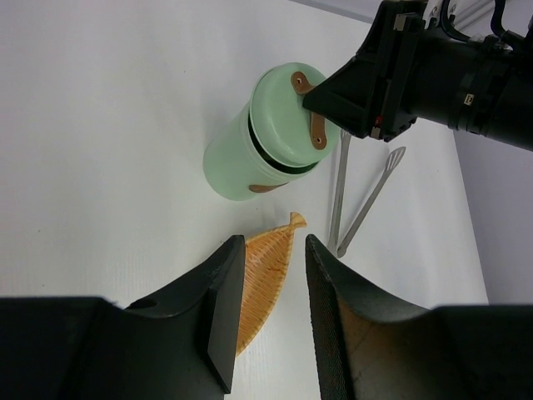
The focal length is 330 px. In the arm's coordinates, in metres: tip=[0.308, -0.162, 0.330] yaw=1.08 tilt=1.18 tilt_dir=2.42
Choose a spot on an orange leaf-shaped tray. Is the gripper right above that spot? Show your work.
Orange leaf-shaped tray: at (269, 249)
Spot straight below the gripper: (159, 269)
Error right in the picture ≈ 0.146 m
Error up in the picture ≈ 0.029 m
Picture right, in the arm's axes = (cos(yaw), sin(yaw)) = (cos(1.08), sin(1.08)) = (0.471, 0.882)
Picture up, in the arm's axes = (-sin(yaw), cos(yaw)) = (-0.882, 0.471)
Move = error right · picture right + error up · picture up = 0.146 · (0.471, 0.882) + 0.029 · (-0.882, 0.471) = (0.043, 0.142) m
Goal = tip + move = (0.308, -0.162) + (0.043, 0.142) = (0.351, -0.020) m
Length of the move = √(0.043² + 0.142²) = 0.148 m
Lined up (within 0.02 m)? 0.148 ≥ 0.02, so no
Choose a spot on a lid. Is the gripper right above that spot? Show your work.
Lid: at (280, 121)
Spot straight below the gripper: (159, 269)
Error right in the picture ≈ 0.070 m
Error up in the picture ≈ 0.134 m
Picture right, in the arm's axes = (cos(yaw), sin(yaw)) = (cos(1.08), sin(1.08)) = (0.471, 0.882)
Picture up, in the arm's axes = (-sin(yaw), cos(yaw)) = (-0.882, 0.471)
Move = error right · picture right + error up · picture up = 0.070 · (0.471, 0.882) + 0.134 · (-0.882, 0.471) = (-0.085, 0.125) m
Goal = tip + move = (0.308, -0.162) + (-0.085, 0.125) = (0.223, -0.037) m
Length of the move = √((-0.085)² + 0.125²) = 0.151 m
Lined up (within 0.02 m)? 0.151 ≥ 0.02, so no
